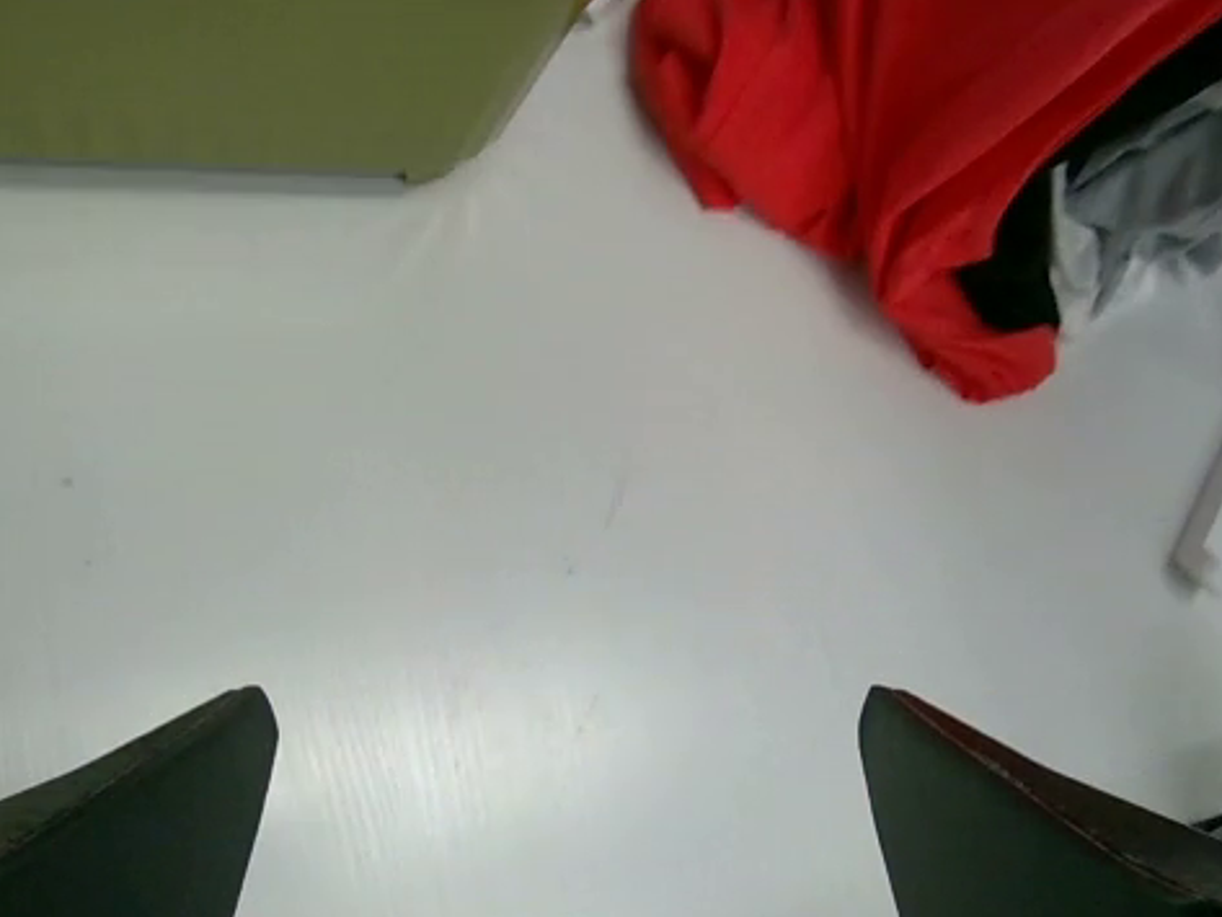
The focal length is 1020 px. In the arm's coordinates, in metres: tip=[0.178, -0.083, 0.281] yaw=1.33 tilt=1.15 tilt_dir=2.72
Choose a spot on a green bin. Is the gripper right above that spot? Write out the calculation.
Green bin: pixel (244, 60)
Going straight down, the gripper lands at: (312, 780)
Error right in the image ≈ -0.051 m
Error up in the image ≈ 0.241 m
Image right, in the arm's axes = (cos(yaw), sin(yaw)) = (cos(1.33), sin(1.33)) = (0.238, 0.971)
Image up, in the arm's axes = (-sin(yaw), cos(yaw)) = (-0.971, 0.238)
Move = error right × image right + error up × image up = -0.051 × (0.238, 0.971) + 0.241 × (-0.971, 0.238) = (-0.246, 0.008) m
New position = tip + move = (0.178, -0.083) + (-0.246, 0.008) = (-0.068, -0.075) m
Distance to move = √((-0.246)² + 0.008²) = 0.246 m
Lined up (within 0.02 m)? 0.246 ≥ 0.02, so no
